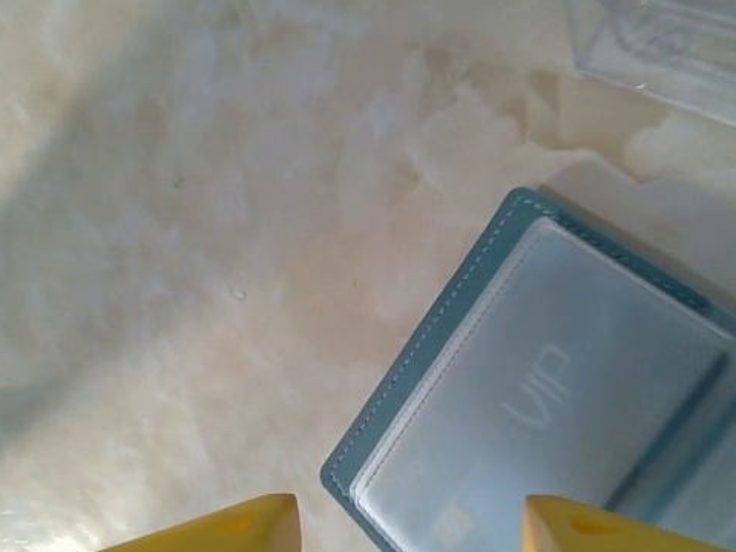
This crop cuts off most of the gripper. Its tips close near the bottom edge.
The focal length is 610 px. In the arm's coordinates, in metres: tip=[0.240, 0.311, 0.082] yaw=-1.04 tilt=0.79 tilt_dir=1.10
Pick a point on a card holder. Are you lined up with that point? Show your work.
Card holder: pixel (423, 368)
Going straight down, the gripper lands at: (534, 484)
Gap right in the picture ≈ -0.030 m
Gap up in the picture ≈ 0.030 m
Picture right, in the arm's axes = (cos(yaw), sin(yaw)) = (cos(-1.04), sin(-1.04)) = (0.506, -0.862)
Picture up, in the arm's axes = (-sin(yaw), cos(yaw)) = (0.862, 0.506)
Move = gap right × picture right + gap up × picture up = -0.030 × (0.506, -0.862) + 0.030 × (0.862, 0.506) = (0.011, 0.041) m
New position = tip + move = (0.240, 0.311) + (0.011, 0.041) = (0.251, 0.352) m
Length of the move = √(0.011² + 0.041²) = 0.042 m
Lined up (within 0.02 m)? 0.042 ≥ 0.02, so no
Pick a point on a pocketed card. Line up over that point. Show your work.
Pocketed card: pixel (546, 399)
Going straight down, the gripper lands at: (534, 484)
Gap right in the picture ≈ 0.004 m
Gap up in the picture ≈ 0.021 m
Picture right, in the arm's axes = (cos(yaw), sin(yaw)) = (cos(-1.04), sin(-1.04)) = (0.506, -0.862)
Picture up, in the arm's axes = (-sin(yaw), cos(yaw)) = (0.862, 0.506)
Move = gap right × picture right + gap up × picture up = 0.004 × (0.506, -0.862) + 0.021 × (0.862, 0.506) = (0.020, 0.007) m
New position = tip + move = (0.240, 0.311) + (0.020, 0.007) = (0.260, 0.318) m
Length of the move = √(0.020² + 0.007²) = 0.021 m
Lined up before moving (within 0.02 m)? 0.021 ≥ 0.02, so no
